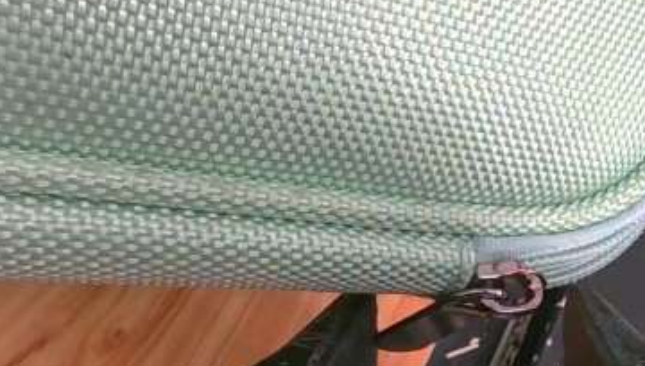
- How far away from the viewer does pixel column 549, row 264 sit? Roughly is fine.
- 0.11 m
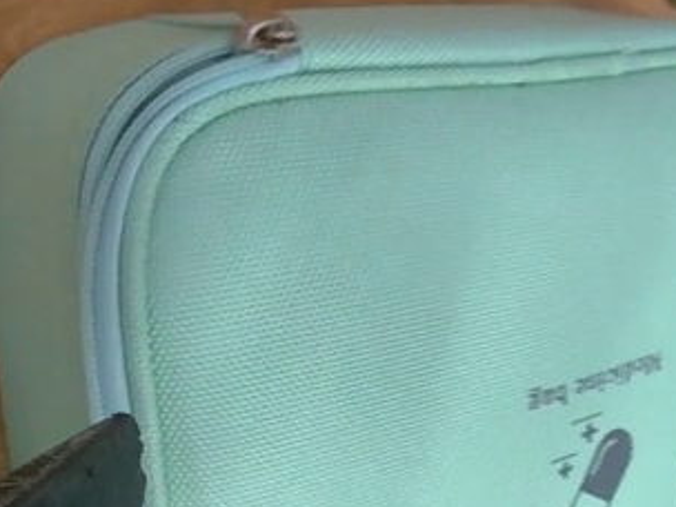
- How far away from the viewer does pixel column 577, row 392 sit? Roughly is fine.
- 0.25 m
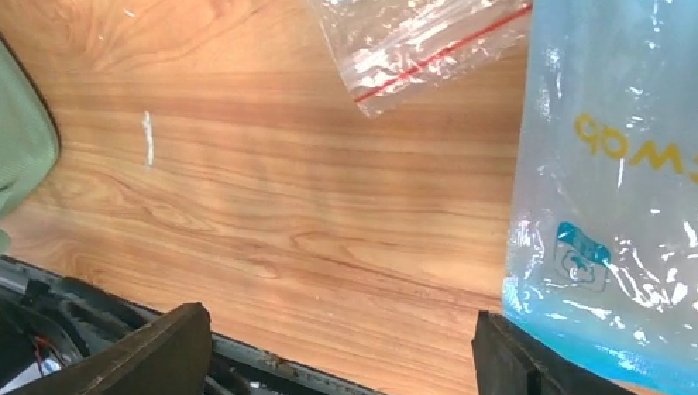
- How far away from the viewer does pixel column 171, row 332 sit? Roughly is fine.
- 0.12 m
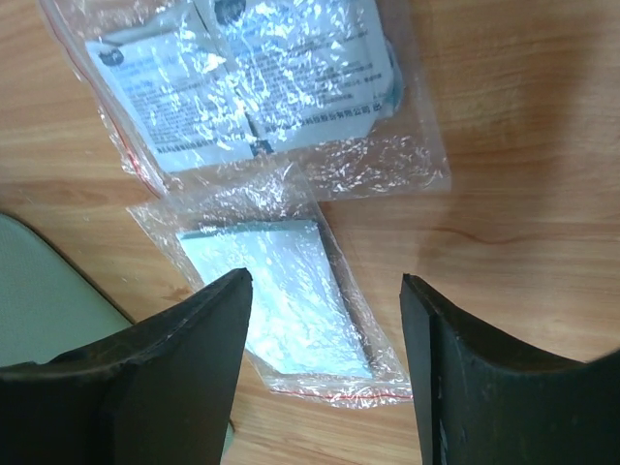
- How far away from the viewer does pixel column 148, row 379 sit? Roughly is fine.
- 0.07 m
